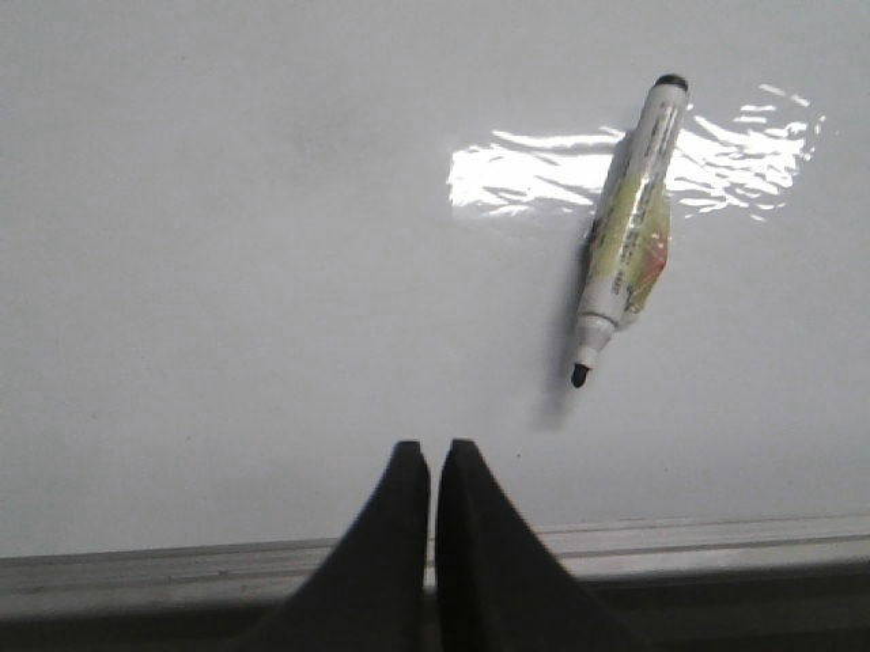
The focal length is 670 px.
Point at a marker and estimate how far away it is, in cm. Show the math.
Pixel: (632, 220)
Opposite edges: (595, 225), (667, 238)
Apparent span = √((667 - 595)² + (238 - 225)²) = 73 px
Real span ≈ 2.7 cm
Depth = focal length × real span / apparent span = 670 × 2.7 / 73 = 24.8 cm
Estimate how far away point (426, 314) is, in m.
0.257
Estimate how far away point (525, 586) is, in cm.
7.2
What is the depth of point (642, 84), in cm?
29.1
